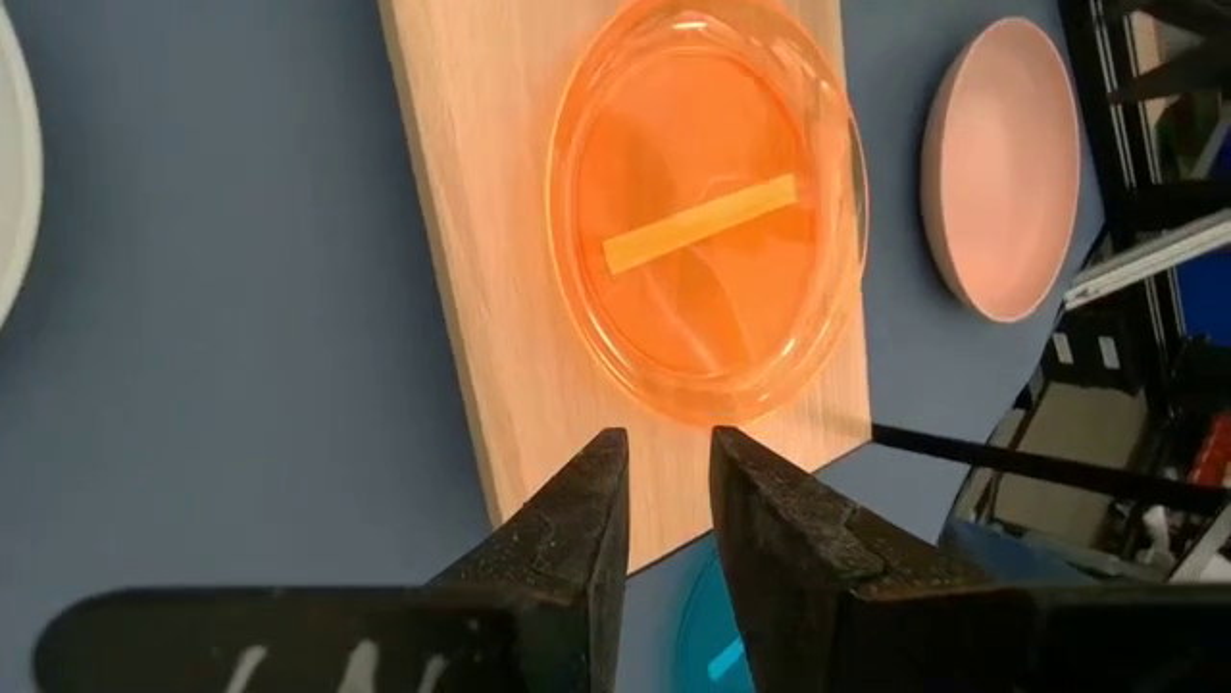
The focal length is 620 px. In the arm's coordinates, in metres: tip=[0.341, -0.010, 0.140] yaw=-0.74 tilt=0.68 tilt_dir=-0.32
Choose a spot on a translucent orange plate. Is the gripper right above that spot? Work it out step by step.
Translucent orange plate: pixel (664, 145)
Going straight down, the gripper lands at: (419, 381)
Offset right in the picture ≈ 0.075 m
Offset up in the picture ≈ 0.082 m
Picture right, in the arm's axes = (cos(yaw), sin(yaw)) = (cos(-0.74), sin(-0.74)) = (0.738, -0.674)
Picture up, in the arm's axes = (-sin(yaw), cos(yaw)) = (0.674, 0.738)
Move = offset right × picture right + offset up × picture up = 0.075 × (0.738, -0.674) + 0.082 × (0.674, 0.738) = (0.111, 0.010) m
New position = tip + move = (0.341, -0.010) + (0.111, 0.010) = (0.452, 0.000) m
Distance to move = √(0.111² + 0.010²) = 0.111 m
Lined up (within 0.02 m)? 0.111 ≥ 0.02, so no
